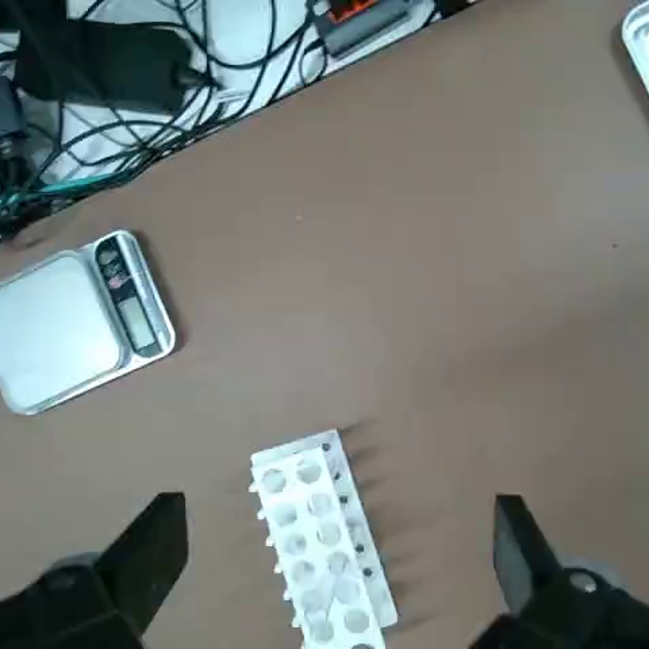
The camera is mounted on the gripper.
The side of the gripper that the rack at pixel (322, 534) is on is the left.
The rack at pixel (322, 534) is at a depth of 47.9 cm.
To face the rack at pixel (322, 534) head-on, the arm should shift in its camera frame down.
